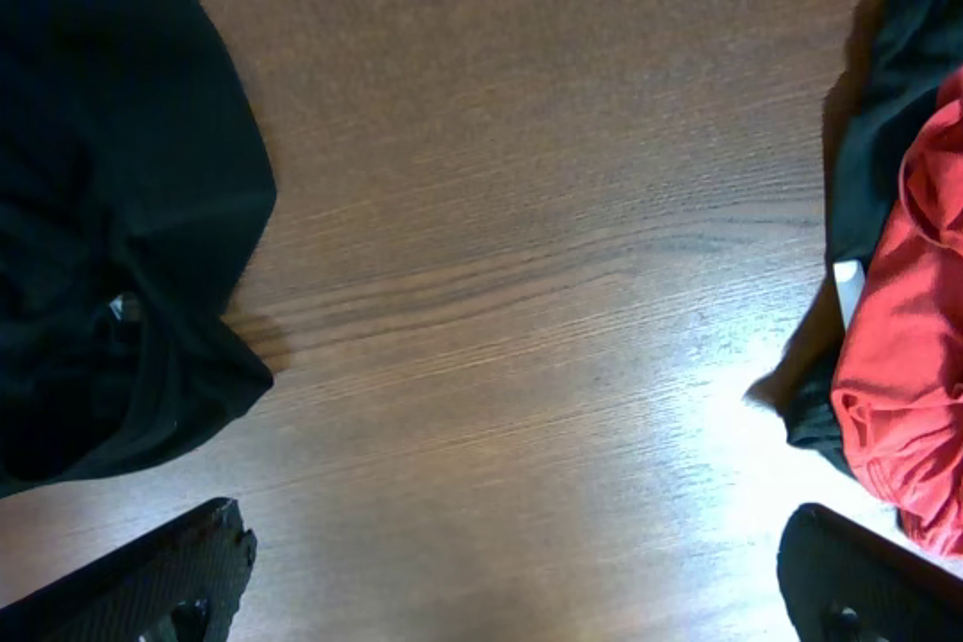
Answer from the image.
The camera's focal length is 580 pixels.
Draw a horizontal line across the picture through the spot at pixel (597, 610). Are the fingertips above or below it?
Above.
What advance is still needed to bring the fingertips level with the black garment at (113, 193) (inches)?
Approximately 7.4 in.
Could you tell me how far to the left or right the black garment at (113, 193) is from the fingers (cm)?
18.3 cm to the left.
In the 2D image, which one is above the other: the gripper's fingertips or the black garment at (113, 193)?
The black garment at (113, 193).
